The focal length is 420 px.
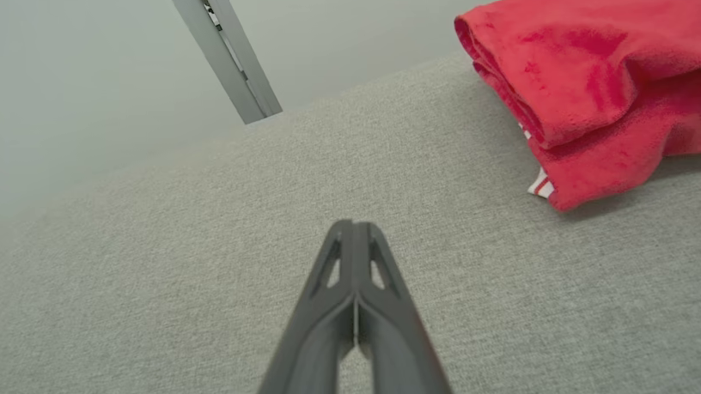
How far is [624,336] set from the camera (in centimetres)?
15.9

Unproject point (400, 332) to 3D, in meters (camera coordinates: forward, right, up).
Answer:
(0.069, 0.008, -0.022)

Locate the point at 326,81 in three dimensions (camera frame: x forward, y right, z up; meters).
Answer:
(0.726, -0.043, 0.198)

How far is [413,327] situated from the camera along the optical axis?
71 mm

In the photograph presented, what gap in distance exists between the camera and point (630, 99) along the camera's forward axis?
0.187 metres

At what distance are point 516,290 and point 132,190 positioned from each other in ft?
1.165

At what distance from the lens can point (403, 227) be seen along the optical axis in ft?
0.771

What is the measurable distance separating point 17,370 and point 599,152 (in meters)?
0.351

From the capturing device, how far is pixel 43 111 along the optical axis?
730 mm

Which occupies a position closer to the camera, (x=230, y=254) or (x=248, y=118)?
(x=230, y=254)

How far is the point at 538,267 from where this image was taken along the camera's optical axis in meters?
0.192

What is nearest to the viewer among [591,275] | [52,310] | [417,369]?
[417,369]

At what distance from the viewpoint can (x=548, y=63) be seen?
0.214 metres

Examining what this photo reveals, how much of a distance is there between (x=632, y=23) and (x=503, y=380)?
7.00 inches

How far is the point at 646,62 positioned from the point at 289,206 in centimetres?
20.5

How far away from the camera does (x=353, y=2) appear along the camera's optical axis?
2.134ft

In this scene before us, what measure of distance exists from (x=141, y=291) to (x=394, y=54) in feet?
1.851

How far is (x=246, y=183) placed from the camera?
0.325 meters

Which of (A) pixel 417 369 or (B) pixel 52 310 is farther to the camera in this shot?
(B) pixel 52 310

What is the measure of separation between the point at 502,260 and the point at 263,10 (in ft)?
1.948

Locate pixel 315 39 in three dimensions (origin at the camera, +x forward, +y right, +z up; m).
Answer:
(0.683, -0.057, 0.256)

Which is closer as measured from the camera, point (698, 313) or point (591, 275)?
point (698, 313)

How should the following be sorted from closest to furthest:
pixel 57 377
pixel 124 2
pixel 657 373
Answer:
pixel 657 373
pixel 57 377
pixel 124 2
